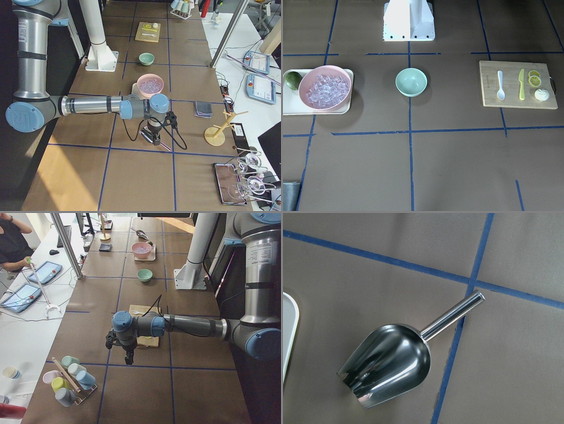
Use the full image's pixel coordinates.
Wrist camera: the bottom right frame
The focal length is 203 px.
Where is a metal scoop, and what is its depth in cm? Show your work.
Position in the image: (389, 362)
Edges: (352, 391), (480, 292)
Span in pixels = √((480 − 352)² + (391 − 292)²) = 162 px
Physical span ≈ 23.9 cm
Depth = focal length × physical span ÷ span in pixels = 203 × 23.9 ÷ 162 = 29.9 cm
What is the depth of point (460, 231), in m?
0.308
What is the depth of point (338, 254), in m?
0.310
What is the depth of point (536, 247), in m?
0.308
